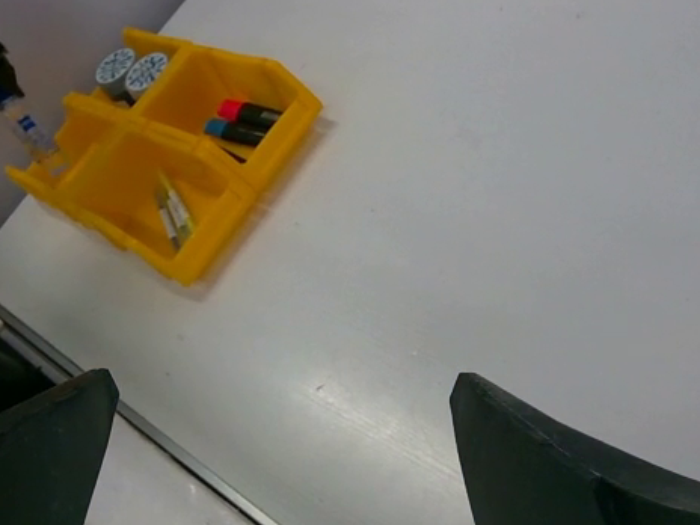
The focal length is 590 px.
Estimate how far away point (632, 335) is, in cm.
42.0
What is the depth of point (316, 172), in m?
0.615
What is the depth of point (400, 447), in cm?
45.0
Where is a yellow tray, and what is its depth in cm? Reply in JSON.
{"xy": [119, 147], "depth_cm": 65.1}
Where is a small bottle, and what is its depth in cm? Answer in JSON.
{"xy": [36, 141], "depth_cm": 64.8}
